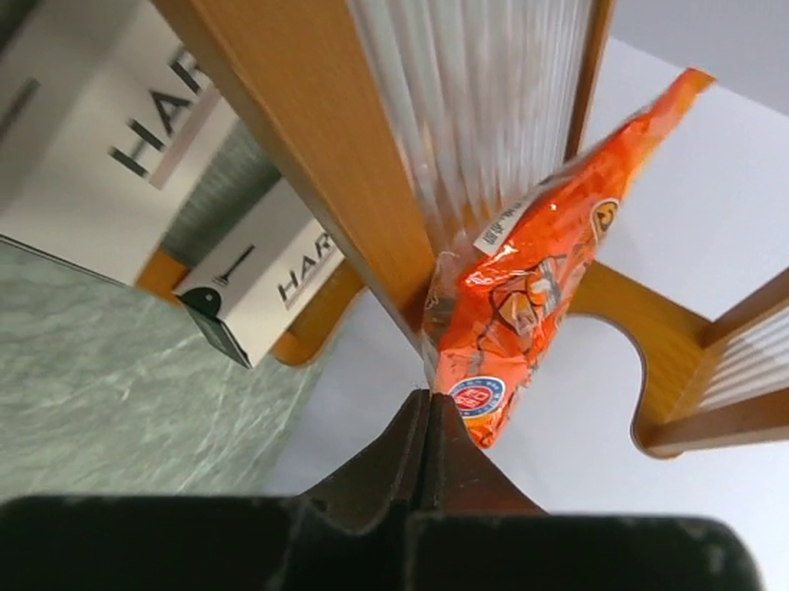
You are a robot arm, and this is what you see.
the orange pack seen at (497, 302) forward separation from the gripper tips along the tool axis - 1.1 in
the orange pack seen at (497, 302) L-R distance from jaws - right: 0.7 in
